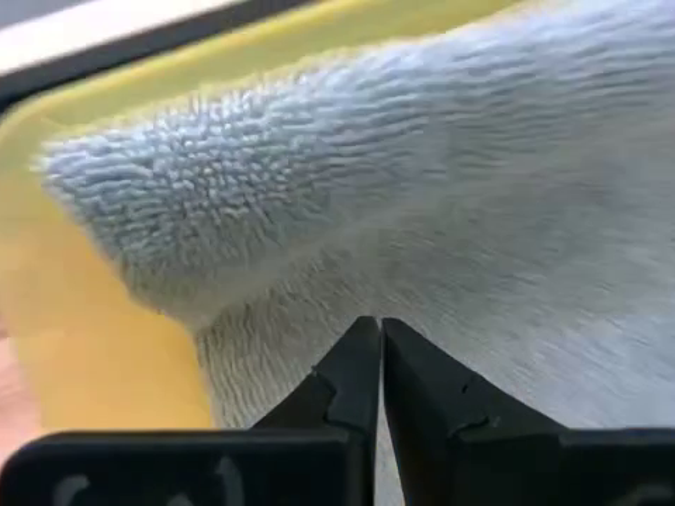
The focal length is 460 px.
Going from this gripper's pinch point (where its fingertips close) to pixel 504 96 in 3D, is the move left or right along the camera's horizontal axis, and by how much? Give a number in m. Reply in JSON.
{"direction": "right", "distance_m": 0.027}

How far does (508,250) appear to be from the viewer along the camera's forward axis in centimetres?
13.5

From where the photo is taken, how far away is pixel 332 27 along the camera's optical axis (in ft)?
0.41

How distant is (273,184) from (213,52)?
0.171 ft

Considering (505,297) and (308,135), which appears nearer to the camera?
(308,135)

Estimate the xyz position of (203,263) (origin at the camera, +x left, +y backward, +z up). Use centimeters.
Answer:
(3.4, -11.4, -0.3)

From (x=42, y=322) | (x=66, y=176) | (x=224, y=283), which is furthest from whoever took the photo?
(x=42, y=322)

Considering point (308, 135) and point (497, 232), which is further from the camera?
point (497, 232)

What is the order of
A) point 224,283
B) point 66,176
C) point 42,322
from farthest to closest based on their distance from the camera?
point 42,322
point 224,283
point 66,176

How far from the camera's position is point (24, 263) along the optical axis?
0.14 metres

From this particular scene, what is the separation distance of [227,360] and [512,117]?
0.10 m

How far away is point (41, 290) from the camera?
5.63 inches

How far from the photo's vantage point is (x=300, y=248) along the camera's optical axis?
4.87 inches

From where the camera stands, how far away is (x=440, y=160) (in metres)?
0.11

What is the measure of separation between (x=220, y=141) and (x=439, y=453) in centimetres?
7.6

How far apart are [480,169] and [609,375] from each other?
0.08 metres

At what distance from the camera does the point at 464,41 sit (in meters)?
0.10

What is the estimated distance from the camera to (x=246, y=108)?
10.1 cm

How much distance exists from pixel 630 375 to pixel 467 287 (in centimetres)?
5.6

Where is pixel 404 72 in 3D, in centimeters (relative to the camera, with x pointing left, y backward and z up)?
(-1.5, -10.0, 3.9)

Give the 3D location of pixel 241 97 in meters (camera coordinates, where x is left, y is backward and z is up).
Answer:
(0.022, -0.103, 0.035)

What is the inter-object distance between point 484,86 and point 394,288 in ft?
0.20

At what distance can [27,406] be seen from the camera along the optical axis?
0.15 m

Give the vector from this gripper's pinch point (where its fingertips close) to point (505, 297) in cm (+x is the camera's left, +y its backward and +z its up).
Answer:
(-4.0, -2.7, 0.7)

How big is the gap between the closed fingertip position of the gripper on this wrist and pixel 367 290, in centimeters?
2.9

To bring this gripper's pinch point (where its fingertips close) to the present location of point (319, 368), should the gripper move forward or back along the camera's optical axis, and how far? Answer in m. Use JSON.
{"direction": "back", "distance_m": 0.033}

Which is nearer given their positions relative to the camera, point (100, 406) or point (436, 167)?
point (436, 167)
